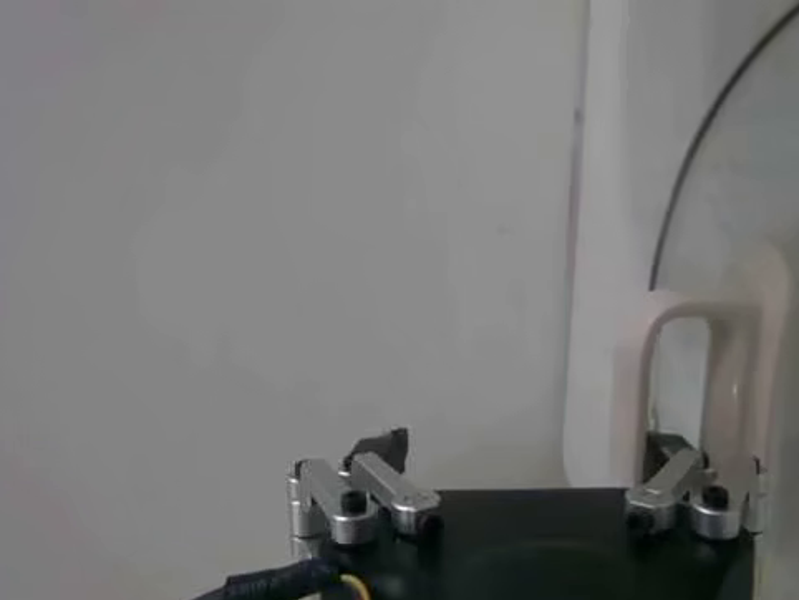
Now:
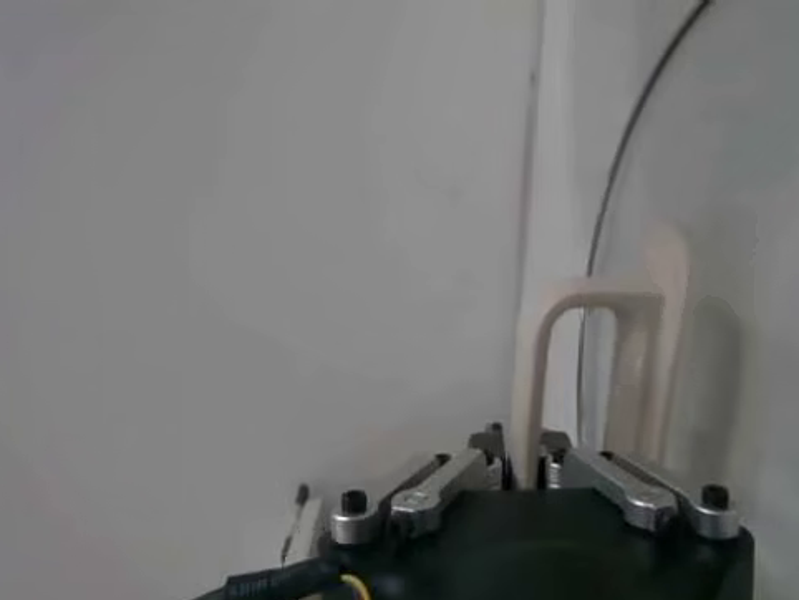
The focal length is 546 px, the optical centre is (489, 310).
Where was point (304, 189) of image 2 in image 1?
[354, 231]
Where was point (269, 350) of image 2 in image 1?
[319, 390]
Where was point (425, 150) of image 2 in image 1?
[472, 188]
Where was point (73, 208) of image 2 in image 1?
[134, 255]
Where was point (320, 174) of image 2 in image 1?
[370, 216]
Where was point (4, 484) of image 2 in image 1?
[63, 526]
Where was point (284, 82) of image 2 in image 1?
[335, 127]
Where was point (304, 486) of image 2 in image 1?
hidden
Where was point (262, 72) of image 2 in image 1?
[314, 119]
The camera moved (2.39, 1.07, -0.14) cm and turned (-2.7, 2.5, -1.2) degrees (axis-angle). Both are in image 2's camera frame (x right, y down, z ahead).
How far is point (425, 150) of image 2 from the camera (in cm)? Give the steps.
Same point in image 1: (472, 188)
Lens distortion: small
Without the rotation = (472, 188) rotated by (2.7, -2.5, 1.2) degrees = (451, 160)
Disparity in x = 451 - 425 = 26 px
Pixels from centre = 451 - 489 = -38 px
Depth = (focal length * move right - pixels from centre * move ahead) / disparity = (546 * 2.39 - (-38) * (-0.14)) / 26 = (1304.94 - 5.32) / 26 = 1299.62 / 26 = 50.0 cm
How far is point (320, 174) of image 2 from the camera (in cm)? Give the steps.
Same point in image 1: (370, 216)
Lens distortion: small
Without the rotation = (370, 216) rotated by (2.7, -2.5, 1.2) degrees = (346, 185)
Disparity in x = 346 - 320 = 26 px
Pixels from centre = 346 - 489 = -143 px
Depth = (focal length * move right - pixels from centre * move ahead) / disparity = (546 * 2.39 - (-143) * (-0.14)) / 26 = (1304.94 - 20.02) / 26 = 1284.92 / 26 = 49.4 cm
